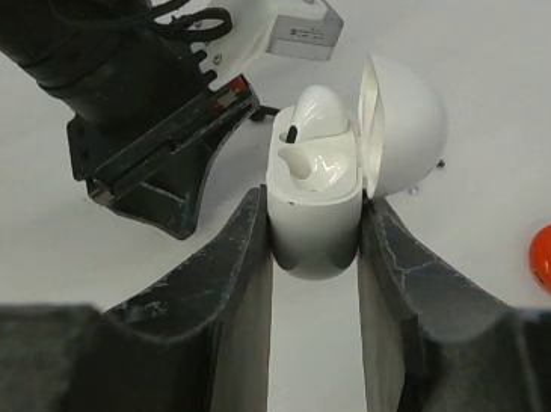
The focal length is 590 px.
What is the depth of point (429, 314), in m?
0.074
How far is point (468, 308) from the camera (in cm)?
7.6
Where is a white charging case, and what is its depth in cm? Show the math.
Location: (337, 160)
Opposite edges: (272, 237), (412, 75)
Span in pixels = √((412 - 272)² + (237 - 75)²) = 214 px
Actual span ≈ 4.5 cm
Depth = focal length · actual span / span in pixels = 590 · 4.5 / 214 = 12.4 cm
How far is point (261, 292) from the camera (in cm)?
10.8
